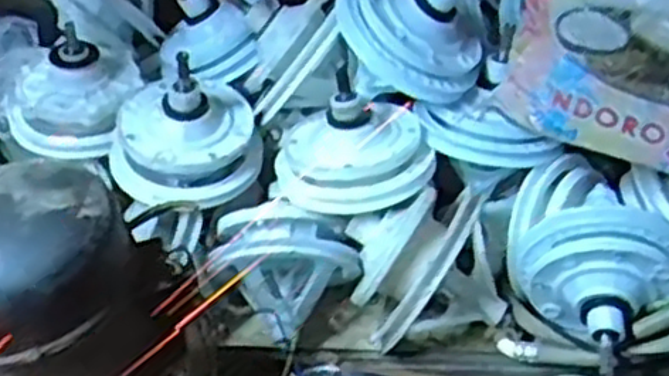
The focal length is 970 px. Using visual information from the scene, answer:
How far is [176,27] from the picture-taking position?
1.045m

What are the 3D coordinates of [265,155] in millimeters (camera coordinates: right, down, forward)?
(-67, -32, 948)

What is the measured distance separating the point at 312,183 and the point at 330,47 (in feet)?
0.413

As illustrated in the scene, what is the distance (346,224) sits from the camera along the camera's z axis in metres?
0.879

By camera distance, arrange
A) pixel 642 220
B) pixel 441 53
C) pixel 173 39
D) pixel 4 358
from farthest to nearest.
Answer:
pixel 173 39
pixel 441 53
pixel 642 220
pixel 4 358

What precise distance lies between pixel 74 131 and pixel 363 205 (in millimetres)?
298

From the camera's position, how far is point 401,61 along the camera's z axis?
2.769 ft

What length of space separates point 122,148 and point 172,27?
0.197m

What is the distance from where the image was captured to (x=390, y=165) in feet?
2.782

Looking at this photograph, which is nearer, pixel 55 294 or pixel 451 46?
pixel 55 294

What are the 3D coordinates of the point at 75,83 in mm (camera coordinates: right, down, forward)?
(-254, -103, 957)

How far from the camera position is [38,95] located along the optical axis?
3.144 ft

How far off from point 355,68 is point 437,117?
0.291 ft

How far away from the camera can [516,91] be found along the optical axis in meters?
0.842

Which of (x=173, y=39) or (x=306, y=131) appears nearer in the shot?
(x=306, y=131)

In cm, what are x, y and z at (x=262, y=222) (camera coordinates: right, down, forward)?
(-6.6, 3.1, 89.4)

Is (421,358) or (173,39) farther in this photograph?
(173,39)

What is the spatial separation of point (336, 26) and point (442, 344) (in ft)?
1.031

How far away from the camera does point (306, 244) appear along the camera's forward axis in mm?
880

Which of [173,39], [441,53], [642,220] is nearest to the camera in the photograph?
[642,220]

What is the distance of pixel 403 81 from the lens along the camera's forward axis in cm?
85.1

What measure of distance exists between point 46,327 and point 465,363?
1.368 ft

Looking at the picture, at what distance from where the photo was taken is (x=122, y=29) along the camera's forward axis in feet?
3.402
